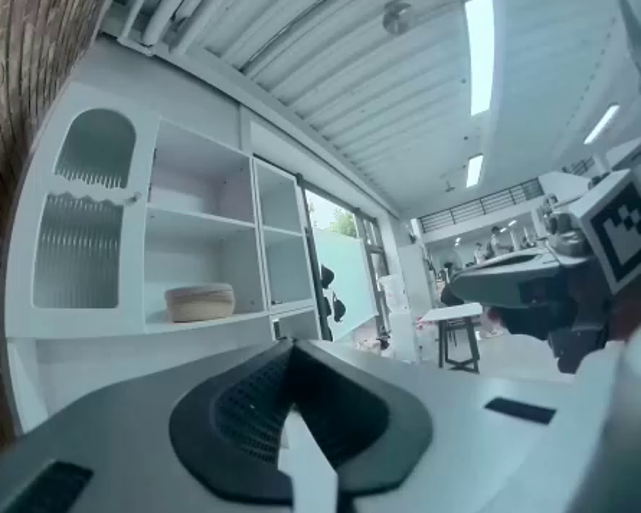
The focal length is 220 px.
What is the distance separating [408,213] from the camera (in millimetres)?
4783

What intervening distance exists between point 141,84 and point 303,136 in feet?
4.676

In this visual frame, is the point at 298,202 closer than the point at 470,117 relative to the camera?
Yes

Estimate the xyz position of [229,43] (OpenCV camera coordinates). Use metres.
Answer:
(-0.563, -1.412, 0.973)

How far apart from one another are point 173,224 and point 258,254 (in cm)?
30.7

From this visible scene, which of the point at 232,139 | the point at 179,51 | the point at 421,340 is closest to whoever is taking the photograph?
the point at 179,51

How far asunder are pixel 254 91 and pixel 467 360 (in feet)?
12.108

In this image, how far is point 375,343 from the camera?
250.8 cm

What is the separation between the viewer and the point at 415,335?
2.861 m

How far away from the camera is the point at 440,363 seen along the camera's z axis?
2.555 meters

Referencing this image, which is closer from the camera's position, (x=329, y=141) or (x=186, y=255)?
(x=186, y=255)

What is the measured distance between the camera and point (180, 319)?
522 mm

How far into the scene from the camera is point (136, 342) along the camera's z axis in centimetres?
58.6

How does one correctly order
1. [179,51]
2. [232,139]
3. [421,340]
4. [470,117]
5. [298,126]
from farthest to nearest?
[421,340]
[470,117]
[298,126]
[232,139]
[179,51]

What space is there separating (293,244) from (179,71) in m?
1.305

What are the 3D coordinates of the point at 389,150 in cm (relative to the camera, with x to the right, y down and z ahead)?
(96.4, -141.6, 271.0)

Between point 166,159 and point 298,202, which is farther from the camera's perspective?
point 298,202

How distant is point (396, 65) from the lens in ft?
4.603

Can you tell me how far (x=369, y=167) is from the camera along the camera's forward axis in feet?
10.066

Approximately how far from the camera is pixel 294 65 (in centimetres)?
128.5

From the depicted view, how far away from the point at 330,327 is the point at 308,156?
1.836 m

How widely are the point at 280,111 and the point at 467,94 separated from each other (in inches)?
80.05

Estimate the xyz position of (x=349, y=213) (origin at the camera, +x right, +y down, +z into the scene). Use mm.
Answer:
(495, -716, 3628)
